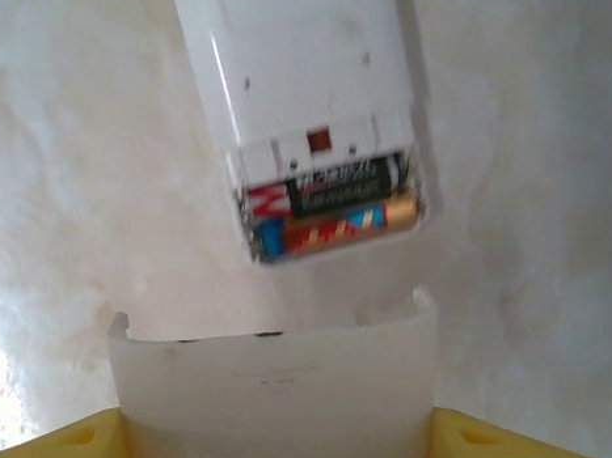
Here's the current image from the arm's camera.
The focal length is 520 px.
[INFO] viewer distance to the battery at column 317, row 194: 13.5 centimetres
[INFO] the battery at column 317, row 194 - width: 1.1 centimetres
